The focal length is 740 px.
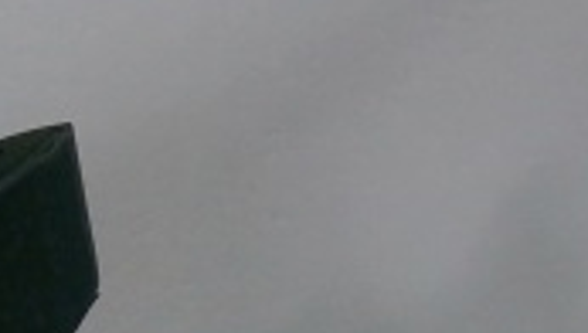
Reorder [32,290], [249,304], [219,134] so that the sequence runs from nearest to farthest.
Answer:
[32,290] < [249,304] < [219,134]

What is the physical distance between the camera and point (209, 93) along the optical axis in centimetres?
17.5

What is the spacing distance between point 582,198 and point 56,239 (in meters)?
0.110

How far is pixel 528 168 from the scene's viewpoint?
158mm

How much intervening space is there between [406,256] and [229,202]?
3.9 cm

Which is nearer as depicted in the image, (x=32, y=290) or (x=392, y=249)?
(x=32, y=290)

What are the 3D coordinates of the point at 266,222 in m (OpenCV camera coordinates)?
(-0.005, 0.012, 0.155)

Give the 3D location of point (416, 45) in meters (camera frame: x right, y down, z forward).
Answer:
(0.030, -0.030, 0.180)

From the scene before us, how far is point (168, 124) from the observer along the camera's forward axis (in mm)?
171

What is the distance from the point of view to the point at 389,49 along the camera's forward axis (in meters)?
0.179

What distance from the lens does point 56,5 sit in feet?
0.633

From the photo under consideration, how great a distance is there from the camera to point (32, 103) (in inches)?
6.93

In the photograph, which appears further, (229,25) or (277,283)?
(229,25)

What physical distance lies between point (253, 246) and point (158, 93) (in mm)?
47

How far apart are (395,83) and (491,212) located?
0.130 feet

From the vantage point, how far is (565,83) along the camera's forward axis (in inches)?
6.71

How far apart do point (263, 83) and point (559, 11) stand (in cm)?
7.7

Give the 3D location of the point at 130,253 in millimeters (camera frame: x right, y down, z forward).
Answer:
(-33, 18, 154)

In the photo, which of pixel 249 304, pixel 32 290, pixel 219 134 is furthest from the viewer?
pixel 219 134

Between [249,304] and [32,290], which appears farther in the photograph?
[249,304]

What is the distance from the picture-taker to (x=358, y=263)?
0.149 metres

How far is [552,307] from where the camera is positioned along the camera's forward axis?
0.462 feet

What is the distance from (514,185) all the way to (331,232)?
0.136 feet
